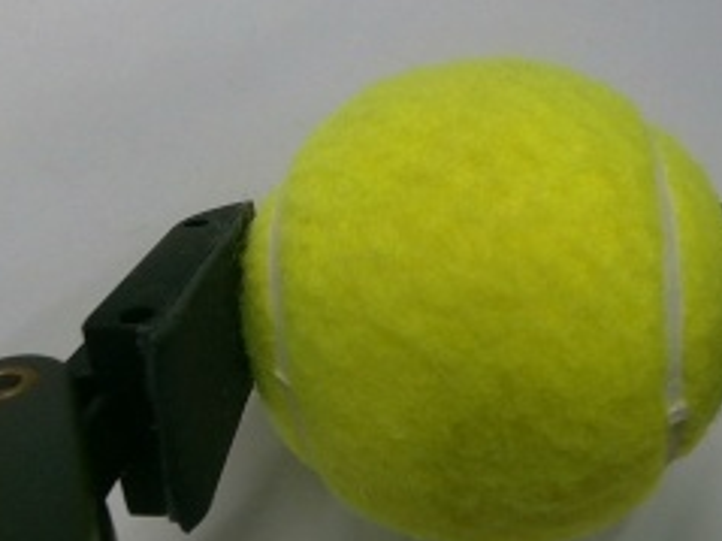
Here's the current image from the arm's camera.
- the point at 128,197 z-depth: 5 inches
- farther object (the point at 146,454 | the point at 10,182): the point at 10,182
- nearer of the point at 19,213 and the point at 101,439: the point at 101,439
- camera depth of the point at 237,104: 6 inches
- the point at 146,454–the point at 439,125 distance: 2 inches
